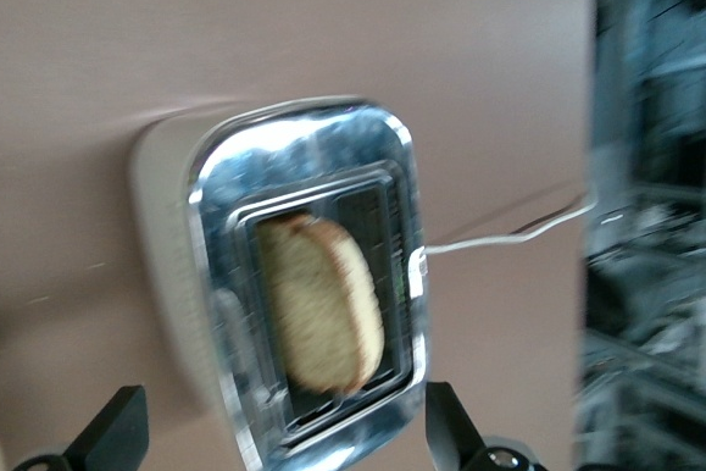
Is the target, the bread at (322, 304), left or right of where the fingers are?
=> right
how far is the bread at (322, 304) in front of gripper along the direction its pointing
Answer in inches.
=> 3.8 in
